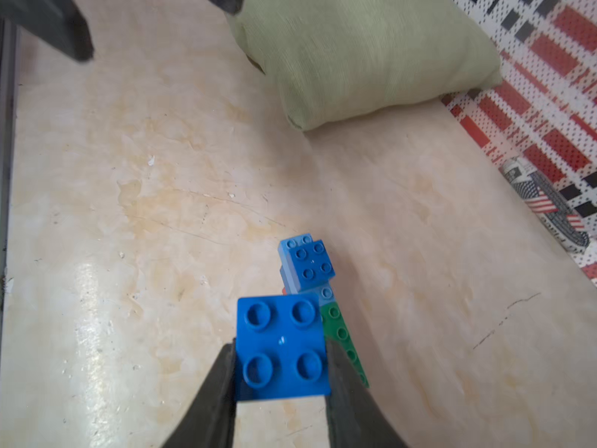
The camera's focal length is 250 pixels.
Determine whether the dark blue brick @ (279, 334) is positioned at a distance of less than 4 centimeters from the camera. True or false?
=> False.
What distance separates the surface at (366, 420) from the camera? Round it.
=> 6 centimeters.
How far does the camera sit from the surface at (572, 42)? Round it.
=> 38 centimeters.
I need to know if the surface at (181, 26) is closer than 30 centimeters to the camera. True or false?
=> False.
